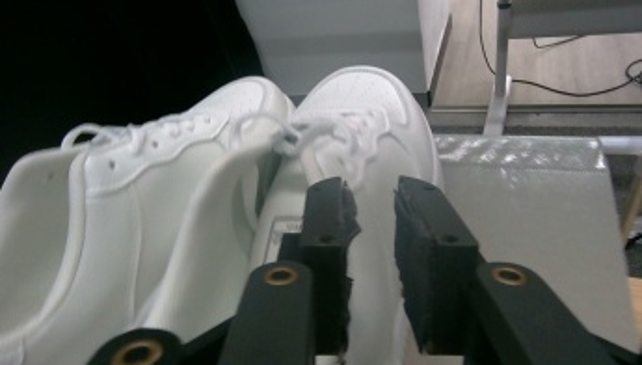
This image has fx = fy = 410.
Looking through the camera, the spot at pixel <618, 49> is about 1679 mm away.
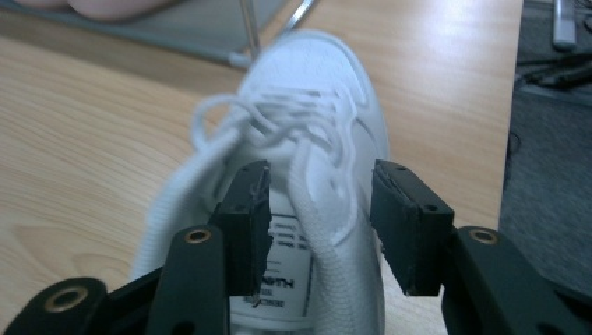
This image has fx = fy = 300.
Looking through the camera, the spot at pixel <525, 159> is about 932 mm away.
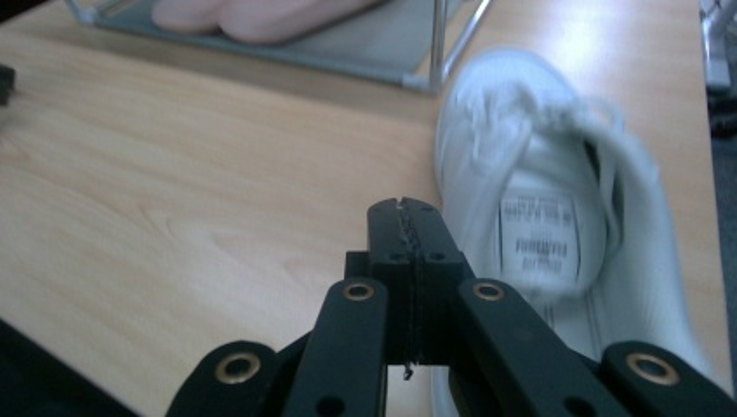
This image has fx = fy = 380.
Looking through the camera, the spot at pixel <254, 261> is about 241 mm away.
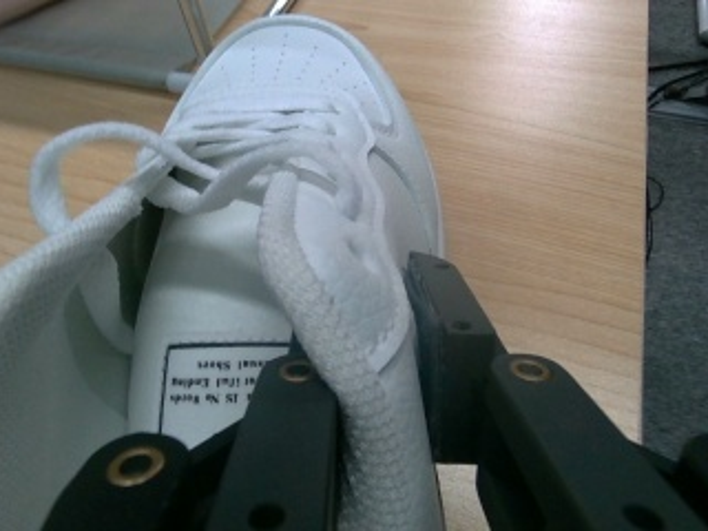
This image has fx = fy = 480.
Looking through the camera, the spot at pixel <693, 25> is about 1250 mm away.
